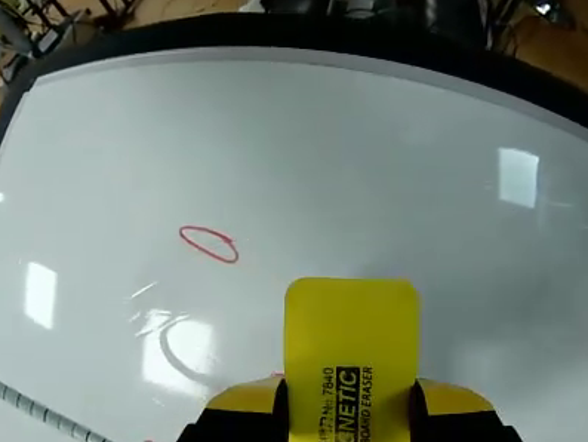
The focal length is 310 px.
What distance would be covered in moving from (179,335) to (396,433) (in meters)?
0.145

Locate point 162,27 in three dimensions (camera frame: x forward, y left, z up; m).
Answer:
(0.262, 0.147, 0.202)

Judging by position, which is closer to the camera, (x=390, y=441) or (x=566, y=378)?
(x=390, y=441)

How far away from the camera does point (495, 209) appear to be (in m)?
0.169

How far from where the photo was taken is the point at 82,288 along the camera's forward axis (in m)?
0.200

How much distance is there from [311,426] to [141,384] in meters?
0.151

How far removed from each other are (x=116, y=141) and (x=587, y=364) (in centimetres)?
40.4

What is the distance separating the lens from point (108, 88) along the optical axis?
0.247 metres

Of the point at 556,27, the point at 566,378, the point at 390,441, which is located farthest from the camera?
the point at 556,27

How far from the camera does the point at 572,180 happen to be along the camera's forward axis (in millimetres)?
164

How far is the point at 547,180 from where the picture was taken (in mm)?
167

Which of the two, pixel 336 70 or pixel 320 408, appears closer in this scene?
pixel 320 408

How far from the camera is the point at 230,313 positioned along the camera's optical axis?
0.586 feet

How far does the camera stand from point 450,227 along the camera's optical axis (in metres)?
0.171

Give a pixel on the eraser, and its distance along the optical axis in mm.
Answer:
(350, 387), 89 mm

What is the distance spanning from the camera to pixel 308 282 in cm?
10.2

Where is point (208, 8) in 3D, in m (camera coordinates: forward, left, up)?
(1.320, 0.500, 1.106)

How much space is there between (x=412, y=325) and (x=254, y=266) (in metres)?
0.110
